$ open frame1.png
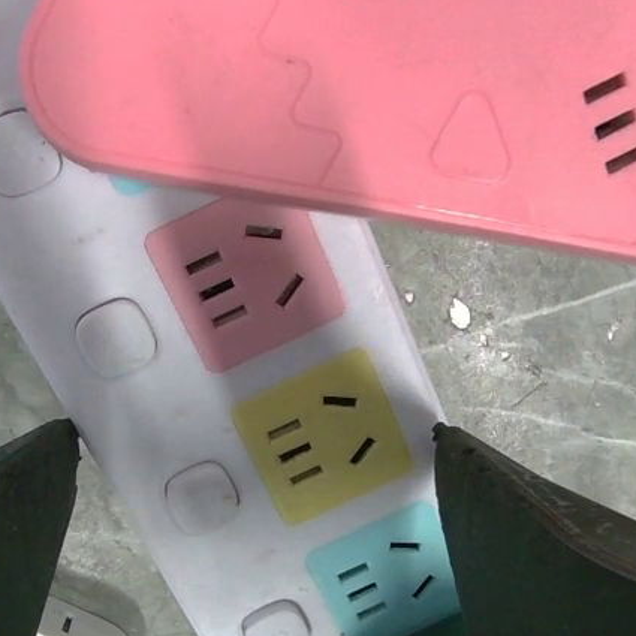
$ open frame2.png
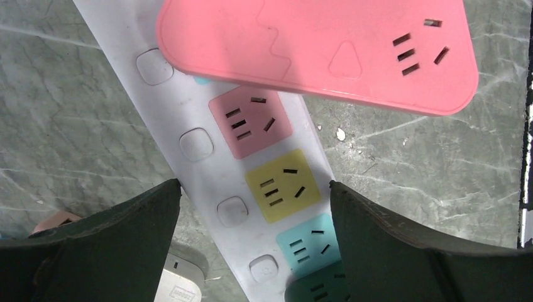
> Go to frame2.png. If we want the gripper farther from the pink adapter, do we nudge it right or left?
Left.
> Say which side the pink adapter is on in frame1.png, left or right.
Right.
